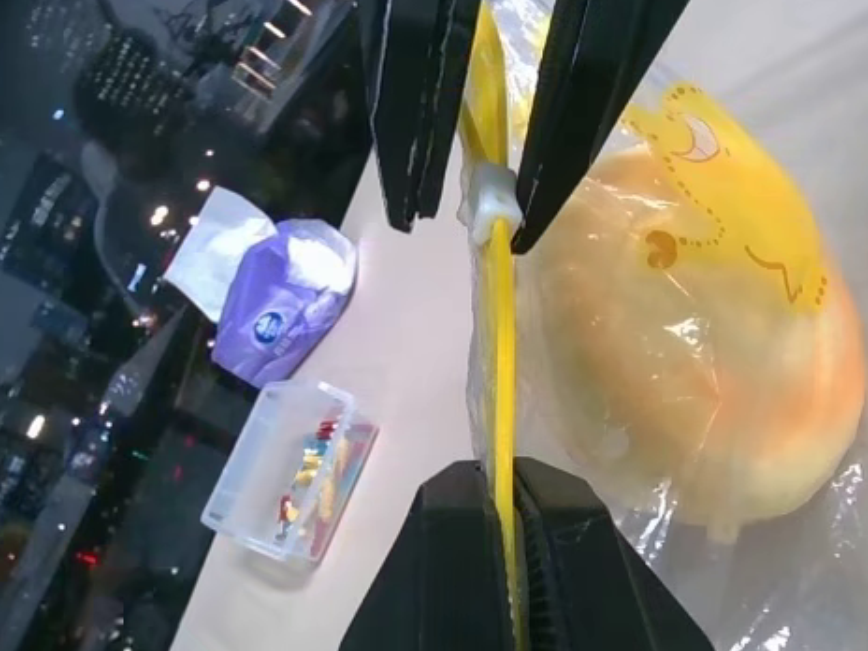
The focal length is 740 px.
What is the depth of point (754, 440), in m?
0.152
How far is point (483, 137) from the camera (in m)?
0.103
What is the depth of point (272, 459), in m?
0.488
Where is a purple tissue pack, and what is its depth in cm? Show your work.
Position in the image: (292, 287)
Edges: (245, 378), (323, 222)
Apparent size = √((323 - 245)² + (378 - 222)²) = 174 px
True size ≈ 13.2 cm
Depth = focal length × true size / apparent size = 740 × 13.2 / 174 = 56.1 cm
